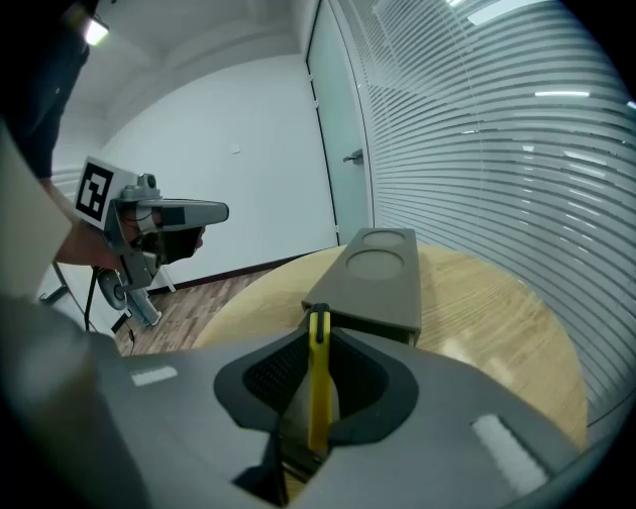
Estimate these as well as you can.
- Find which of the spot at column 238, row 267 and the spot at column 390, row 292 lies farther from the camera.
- The spot at column 238, row 267.
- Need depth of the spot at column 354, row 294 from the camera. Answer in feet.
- Roughly 0.5 feet.
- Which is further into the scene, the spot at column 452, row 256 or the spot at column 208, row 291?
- The spot at column 208, row 291.
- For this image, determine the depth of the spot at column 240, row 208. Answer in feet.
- Roughly 5.2 feet.
